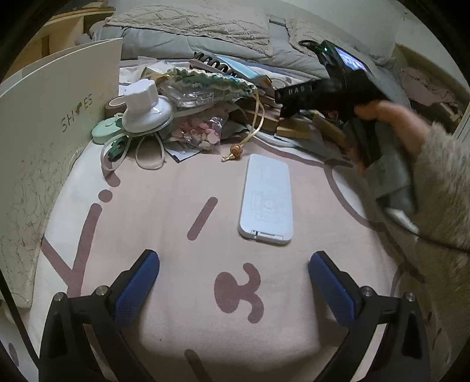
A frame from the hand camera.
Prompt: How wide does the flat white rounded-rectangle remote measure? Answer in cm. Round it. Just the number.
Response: 4

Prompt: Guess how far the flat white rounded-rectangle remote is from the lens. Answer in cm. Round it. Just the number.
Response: 14

